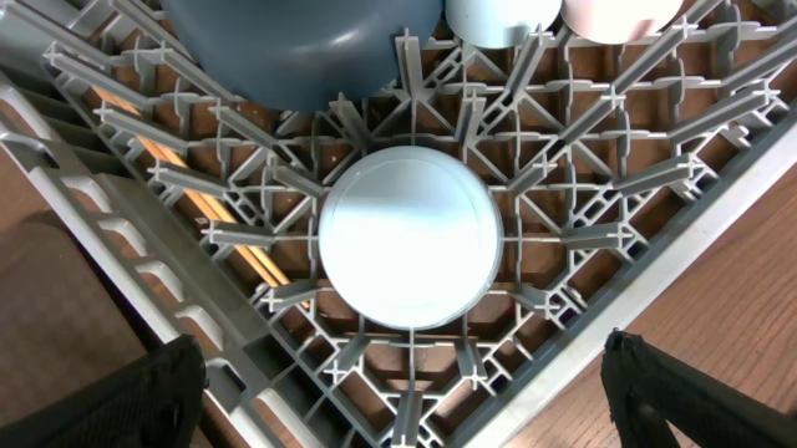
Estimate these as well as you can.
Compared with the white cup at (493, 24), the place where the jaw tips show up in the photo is lower.
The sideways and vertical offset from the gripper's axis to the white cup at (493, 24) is 6.0 centimetres right and 7.9 centimetres up.
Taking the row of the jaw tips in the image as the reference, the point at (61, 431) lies below it.
